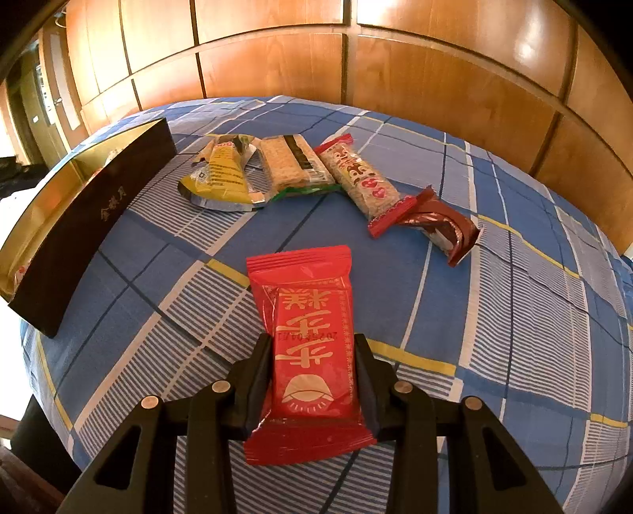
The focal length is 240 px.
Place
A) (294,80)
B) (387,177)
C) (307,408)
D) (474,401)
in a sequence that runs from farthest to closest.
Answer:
1. (294,80)
2. (387,177)
3. (307,408)
4. (474,401)

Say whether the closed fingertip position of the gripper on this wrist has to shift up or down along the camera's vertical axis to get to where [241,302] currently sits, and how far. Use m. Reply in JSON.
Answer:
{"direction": "up", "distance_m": 0.021}

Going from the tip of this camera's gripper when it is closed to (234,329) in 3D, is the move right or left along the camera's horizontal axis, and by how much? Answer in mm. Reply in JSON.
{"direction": "left", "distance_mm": 43}

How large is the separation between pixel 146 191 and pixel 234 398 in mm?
237

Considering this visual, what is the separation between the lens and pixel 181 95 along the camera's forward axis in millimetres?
478

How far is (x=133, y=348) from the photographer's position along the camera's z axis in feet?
0.370

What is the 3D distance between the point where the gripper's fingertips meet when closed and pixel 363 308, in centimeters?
3.4

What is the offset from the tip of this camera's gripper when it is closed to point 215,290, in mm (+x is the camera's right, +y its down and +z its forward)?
(-59, -28, 10)

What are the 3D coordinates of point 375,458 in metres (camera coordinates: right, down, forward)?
(0.030, 0.084, 0.086)

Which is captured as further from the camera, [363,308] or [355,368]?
[363,308]

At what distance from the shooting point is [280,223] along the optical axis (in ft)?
0.569

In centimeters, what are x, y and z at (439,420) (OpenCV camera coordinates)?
(4.2, 4.7, 6.1)

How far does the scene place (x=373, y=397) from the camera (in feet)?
0.240

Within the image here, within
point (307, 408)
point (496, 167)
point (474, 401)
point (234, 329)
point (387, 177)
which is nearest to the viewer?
point (474, 401)

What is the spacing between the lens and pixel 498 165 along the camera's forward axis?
257mm

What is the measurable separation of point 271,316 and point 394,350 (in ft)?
0.222

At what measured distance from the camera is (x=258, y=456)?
85 mm

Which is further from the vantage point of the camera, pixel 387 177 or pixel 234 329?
pixel 387 177

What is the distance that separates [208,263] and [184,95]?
66.8 cm

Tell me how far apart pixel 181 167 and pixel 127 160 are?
67 millimetres

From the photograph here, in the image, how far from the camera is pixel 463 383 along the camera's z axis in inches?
4.16

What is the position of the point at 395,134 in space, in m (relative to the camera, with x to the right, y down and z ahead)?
(0.114, -0.193, 0.276)

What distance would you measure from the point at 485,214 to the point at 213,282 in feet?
0.798

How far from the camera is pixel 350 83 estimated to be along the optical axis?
0.338 meters

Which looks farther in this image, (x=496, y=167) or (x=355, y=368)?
(x=496, y=167)

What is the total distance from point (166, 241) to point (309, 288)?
12.1cm

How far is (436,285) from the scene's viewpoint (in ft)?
0.474
